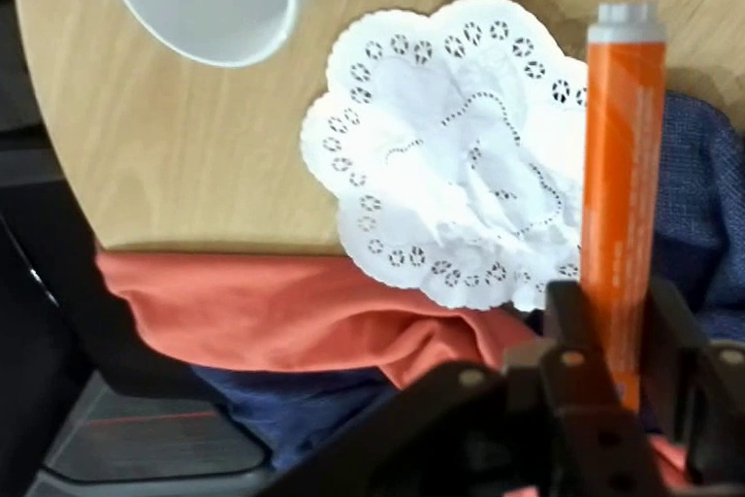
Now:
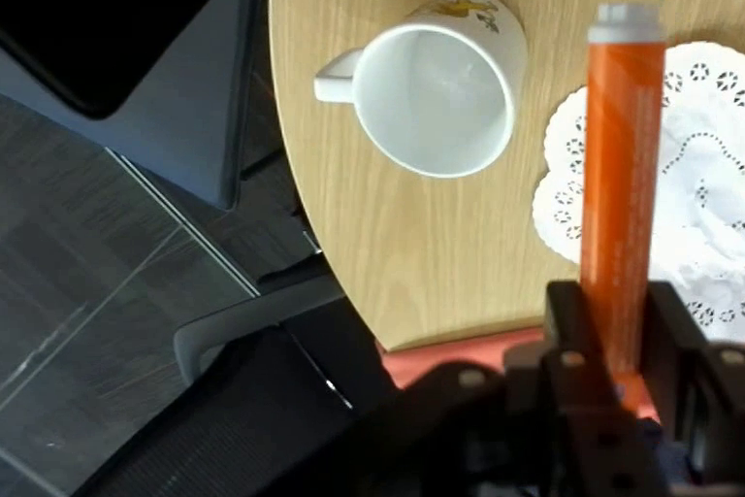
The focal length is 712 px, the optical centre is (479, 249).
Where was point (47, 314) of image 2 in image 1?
out of view
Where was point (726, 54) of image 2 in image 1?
[527, 20]
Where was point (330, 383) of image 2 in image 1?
[35, 274]
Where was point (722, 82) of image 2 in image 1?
[517, 48]
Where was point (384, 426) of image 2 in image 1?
on the gripper
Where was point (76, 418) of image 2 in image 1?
out of view
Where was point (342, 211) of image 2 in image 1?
[76, 74]
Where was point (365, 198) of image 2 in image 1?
[107, 66]
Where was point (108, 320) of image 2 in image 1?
out of view
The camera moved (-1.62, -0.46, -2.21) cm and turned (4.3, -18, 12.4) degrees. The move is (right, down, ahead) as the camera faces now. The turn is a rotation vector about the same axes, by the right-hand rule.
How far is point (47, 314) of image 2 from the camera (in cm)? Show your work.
Same point in image 1: out of view, so can't triangulate
Depth by eye ≈ 244.2 cm
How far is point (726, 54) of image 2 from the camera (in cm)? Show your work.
Same point in image 1: (527, 20)
Lens distortion: small
Corrected for the turn = (527, 20) rotated by (-4.3, 18, -12.4) degrees = (710, 35)
Shift in y = 35 − 54 = -19 px
Pixels from centre = 35 − 249 = -214 px
Depth = (focal length × move down − pixels from centre × move ahead) ÷ shift = (712 × (-0.46) − (-214) × (-2.21)) ÷ (-19) = (-327.52 − 472.94) ÷ (-19) = -800.46 ÷ (-19) = 42.1 cm
